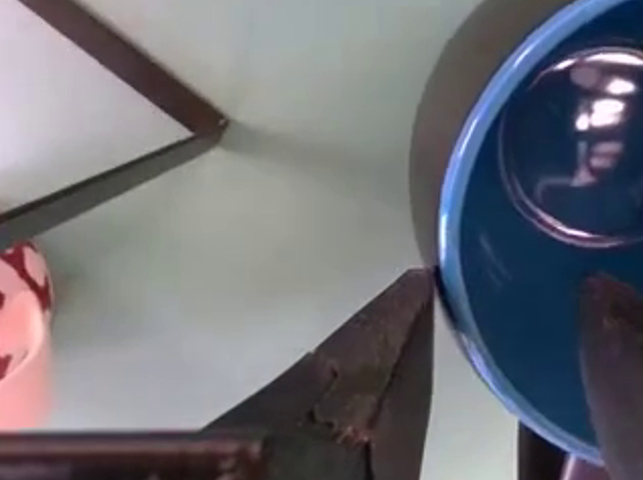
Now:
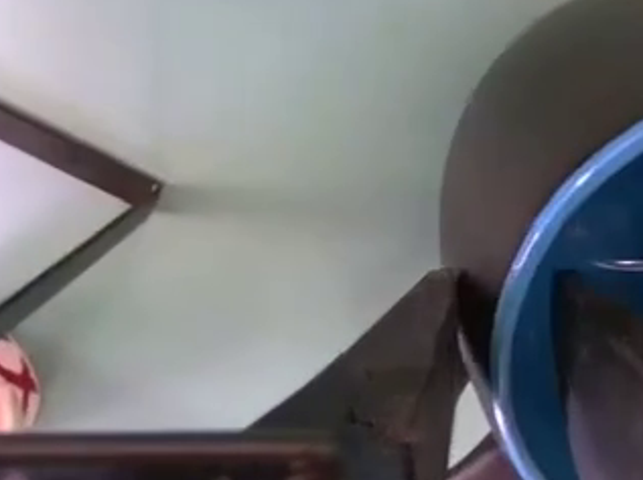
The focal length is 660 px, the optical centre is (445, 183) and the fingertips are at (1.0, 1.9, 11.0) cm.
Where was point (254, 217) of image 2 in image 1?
[310, 169]
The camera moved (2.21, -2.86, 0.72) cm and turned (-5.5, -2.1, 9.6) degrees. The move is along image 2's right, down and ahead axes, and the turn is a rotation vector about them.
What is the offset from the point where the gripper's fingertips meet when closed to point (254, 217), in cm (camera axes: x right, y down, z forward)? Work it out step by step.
Match in image 1: (310, 169)
Lens distortion: small
With the camera's turn undone = (310, 169) rotated by (5.5, 2.1, -9.6) degrees = (329, 127)
Shift in y = 127 - 217 = -90 px
Pixels from centre = 127 - 183 = -56 px
Depth = (focal length * move down - pixels from centre * move ahead) / shift = (660 * (-2.86) - (-56) * 0.72) / (-90) = (-1887.6 - (-40.32)) / (-90) = -1847.28 / (-90) = 20.5 cm
Right of the camera = (x - centre x) * depth / focal length = (254 - 445) * 20.5 / 660 = -5.9 cm
Down from the camera = (y - centre y) * depth / focal length = (217 - 183) * 20.5 / 660 = 1.1 cm
From the fingertips = (right, down, depth) - fingertips = (-5.9, 1.1, 20.5) - (1.0, 1.9, 11.0) = (-6.9, -0.8, 9.5) cm
Between the fingers? no
